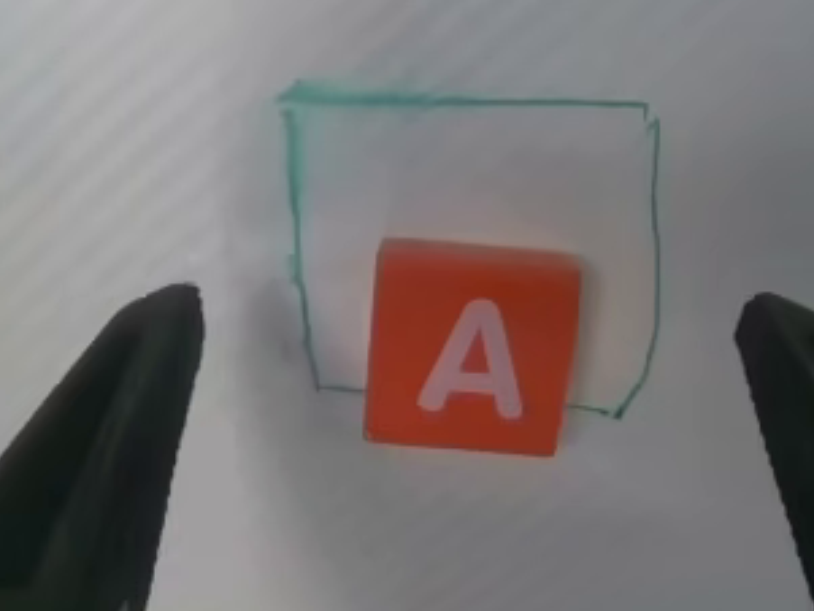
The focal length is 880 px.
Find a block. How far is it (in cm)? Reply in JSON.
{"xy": [474, 314], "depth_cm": 12.9}
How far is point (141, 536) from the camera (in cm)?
10.1
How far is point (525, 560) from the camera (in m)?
0.16
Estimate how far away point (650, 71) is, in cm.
13.2
